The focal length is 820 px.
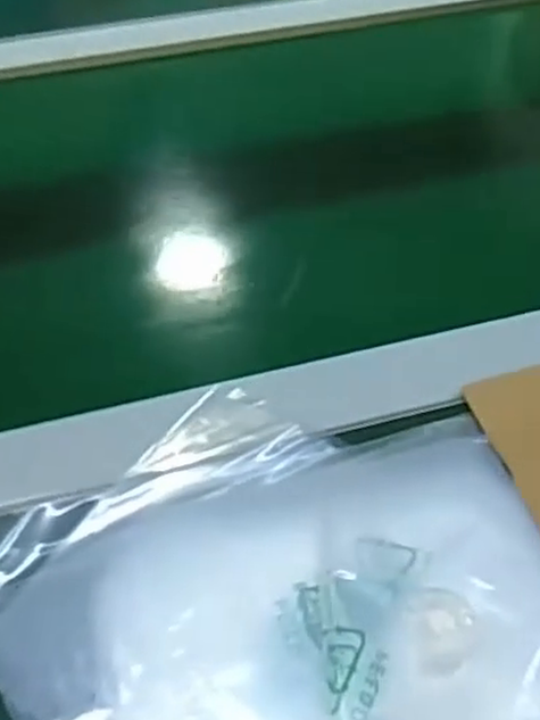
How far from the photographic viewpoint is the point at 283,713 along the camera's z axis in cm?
36.1

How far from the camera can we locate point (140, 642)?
0.379 meters

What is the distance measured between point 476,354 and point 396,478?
0.098 metres

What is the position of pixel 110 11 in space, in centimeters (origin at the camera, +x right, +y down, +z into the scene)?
(-21.3, -46.8, 108.6)

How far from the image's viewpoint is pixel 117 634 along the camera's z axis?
0.383m

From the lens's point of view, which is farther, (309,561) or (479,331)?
(479,331)

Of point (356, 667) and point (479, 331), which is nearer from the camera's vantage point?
point (356, 667)

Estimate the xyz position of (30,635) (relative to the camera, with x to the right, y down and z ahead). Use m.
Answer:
(-0.110, 0.126, 0.393)

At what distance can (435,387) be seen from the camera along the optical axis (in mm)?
472

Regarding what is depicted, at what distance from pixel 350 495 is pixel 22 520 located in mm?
168

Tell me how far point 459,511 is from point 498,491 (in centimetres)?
2.5

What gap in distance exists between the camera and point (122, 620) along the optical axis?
0.387 meters

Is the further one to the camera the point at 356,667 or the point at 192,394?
the point at 192,394

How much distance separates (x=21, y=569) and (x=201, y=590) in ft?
0.308

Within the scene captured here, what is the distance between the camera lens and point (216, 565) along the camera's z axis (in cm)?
39.8

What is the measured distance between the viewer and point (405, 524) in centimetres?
41.3

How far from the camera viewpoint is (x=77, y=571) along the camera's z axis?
41.1 cm

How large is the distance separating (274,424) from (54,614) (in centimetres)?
14.8

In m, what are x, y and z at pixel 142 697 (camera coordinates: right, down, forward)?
(-0.054, 0.144, 0.363)

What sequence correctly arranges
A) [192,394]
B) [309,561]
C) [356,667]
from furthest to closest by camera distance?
[192,394] > [309,561] > [356,667]

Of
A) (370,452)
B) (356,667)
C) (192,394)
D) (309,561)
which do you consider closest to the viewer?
(356,667)

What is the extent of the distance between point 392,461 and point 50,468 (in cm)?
19.2

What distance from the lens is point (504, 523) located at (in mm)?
415
